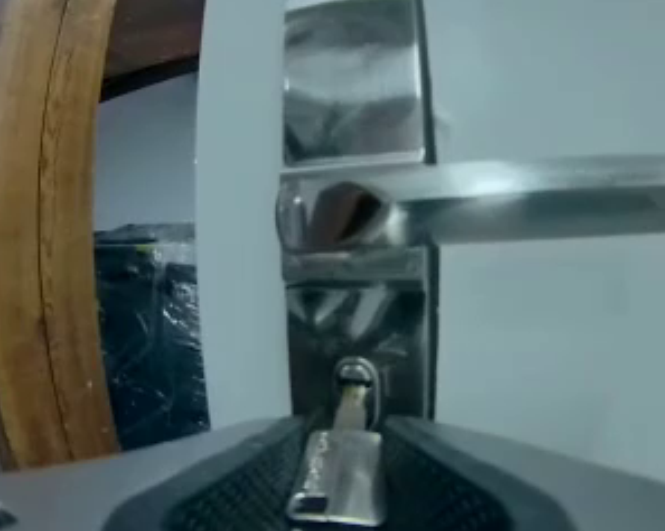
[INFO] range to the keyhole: 15 centimeters
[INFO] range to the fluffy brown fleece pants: not visible
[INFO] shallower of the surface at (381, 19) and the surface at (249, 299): the surface at (381, 19)
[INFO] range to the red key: not in frame
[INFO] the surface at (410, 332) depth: 14 centimeters
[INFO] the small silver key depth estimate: 10 centimeters
